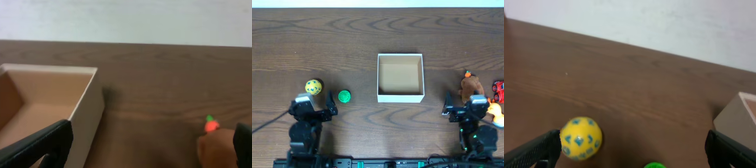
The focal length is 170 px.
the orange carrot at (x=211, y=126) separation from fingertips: 21.3 cm.
